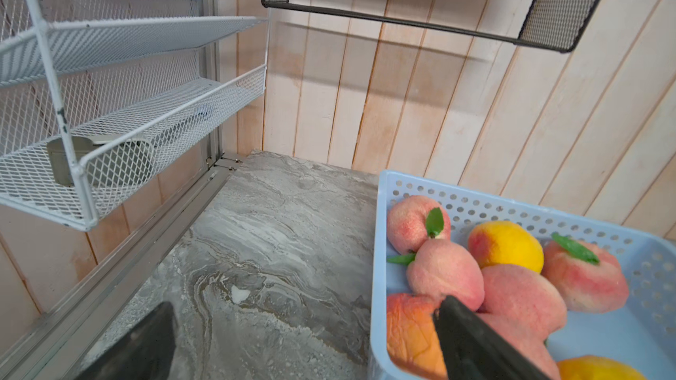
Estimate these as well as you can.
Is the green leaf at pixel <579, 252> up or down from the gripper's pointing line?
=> In the gripper frame, the vertical direction toward the green leaf at pixel <579, 252> is down.
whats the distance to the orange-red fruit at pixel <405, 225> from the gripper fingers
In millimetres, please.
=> The Euclidean distance from the gripper fingertips to the orange-red fruit at pixel <405, 225> is 247 millimetres.
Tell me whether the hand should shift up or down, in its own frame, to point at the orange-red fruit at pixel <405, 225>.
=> To aim directly at the orange-red fruit at pixel <405, 225>, the end effector must shift, in its own frame, down.
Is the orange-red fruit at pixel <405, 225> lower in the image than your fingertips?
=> No.
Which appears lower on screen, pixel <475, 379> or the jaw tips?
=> In the camera image, pixel <475, 379> appears lower than the jaw tips.
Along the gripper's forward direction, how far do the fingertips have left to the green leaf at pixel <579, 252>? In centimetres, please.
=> Counting only the direction the gripper points, the green leaf at pixel <579, 252> is ahead of the jaw tips by 15.3 centimetres.
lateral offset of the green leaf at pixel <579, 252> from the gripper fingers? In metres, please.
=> The sideways correction needed to align the end effector with the green leaf at pixel <579, 252> is 0.298 metres right.
